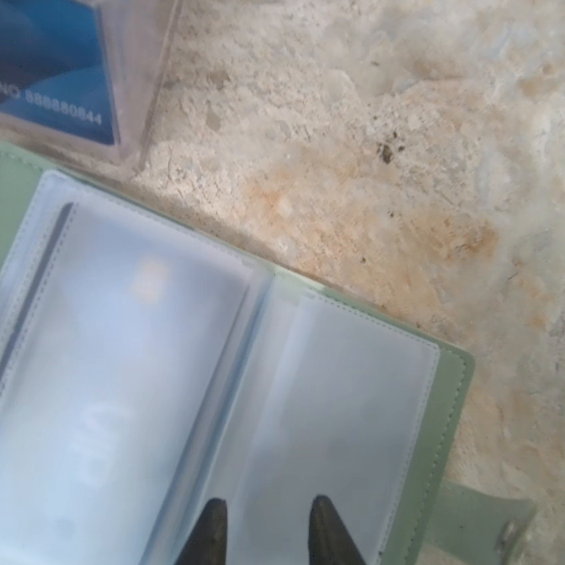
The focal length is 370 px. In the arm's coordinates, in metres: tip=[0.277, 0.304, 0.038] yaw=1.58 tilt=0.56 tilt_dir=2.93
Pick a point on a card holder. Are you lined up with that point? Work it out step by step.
Card holder: at (255, 363)
Spot straight below the gripper: (250, 495)
Error right in the image ≈ 0.000 m
Error up in the image ≈ 0.035 m
Image right, in the arm's axes = (cos(yaw), sin(yaw)) = (cos(1.58), sin(1.58)) = (-0.009, 1.000)
Image up, in the arm's axes = (-sin(yaw), cos(yaw)) = (-1.000, -0.009)
Move = error right · image right + error up · image up = 0.000 · (-0.009, 1.000) + 0.035 · (-1.000, -0.009) = (-0.035, 0.000) m
New position = tip + move = (0.277, 0.304) + (-0.035, 0.000) = (0.242, 0.304) m
Distance to move = √((-0.035)² + 0.000²) = 0.035 m
Lined up (within 0.02 m)? 0.035 ≥ 0.02, so no
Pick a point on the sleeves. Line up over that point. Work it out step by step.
Sleeves: at (347, 409)
Spot straight below the gripper: (250, 495)
Error right in the image ≈ 0.030 m
Error up in the image ≈ 0.022 m
Image right, in the arm's axes = (cos(yaw), sin(yaw)) = (cos(1.58), sin(1.58)) = (-0.009, 1.000)
Image up, in the arm's axes = (-sin(yaw), cos(yaw)) = (-1.000, -0.009)
Move = error right · image right + error up · image up = 0.030 · (-0.009, 1.000) + 0.022 · (-1.000, -0.009) = (-0.022, 0.030) m
New position = tip + move = (0.277, 0.304) + (-0.022, 0.030) = (0.255, 0.334) m
Distance to move = √((-0.022)² + 0.030²) = 0.037 m
Already lined up (within 0.02 m)? 0.037 ≥ 0.02, so no
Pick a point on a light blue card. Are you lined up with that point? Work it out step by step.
Light blue card: at (106, 387)
Spot straight below the gripper: (250, 495)
Error right in the image ≈ -0.041 m
Error up in the image ≈ 0.030 m
Image right, in the arm's axes = (cos(yaw), sin(yaw)) = (cos(1.58), sin(1.58)) = (-0.009, 1.000)
Image up, in the arm's axes = (-sin(yaw), cos(yaw)) = (-1.000, -0.009)
Move = error right · image right + error up · image up = -0.041 · (-0.009, 1.000) + 0.030 · (-1.000, -0.009) = (-0.030, -0.041) m
New position = tip + move = (0.277, 0.304) + (-0.030, -0.041) = (0.247, 0.263) m
Distance to move = √((-0.030)² + (-0.041)²) = 0.051 m
Lined up (within 0.02 m)? 0.051 ≥ 0.02, so no
